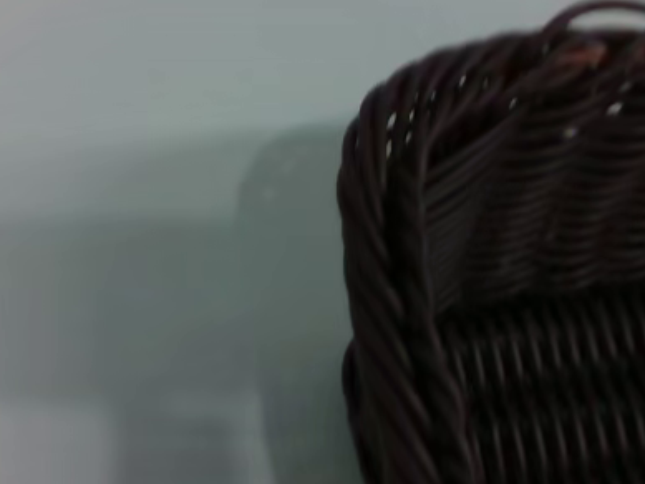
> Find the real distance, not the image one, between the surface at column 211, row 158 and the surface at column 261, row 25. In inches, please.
2.2 in or so.
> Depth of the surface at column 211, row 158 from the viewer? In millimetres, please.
It's roughly 345 mm from the lens.
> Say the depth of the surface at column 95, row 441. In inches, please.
About 12.1 in.
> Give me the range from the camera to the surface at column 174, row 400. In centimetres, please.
Around 31.6 cm.
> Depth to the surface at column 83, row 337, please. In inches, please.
Looks like 12.5 in.
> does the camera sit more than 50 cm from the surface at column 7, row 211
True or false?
false
